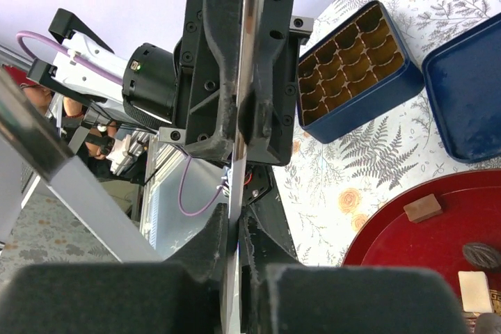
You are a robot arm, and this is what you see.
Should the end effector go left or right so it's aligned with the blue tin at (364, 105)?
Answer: right
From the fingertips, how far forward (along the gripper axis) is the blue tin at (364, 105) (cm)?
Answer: 27.8
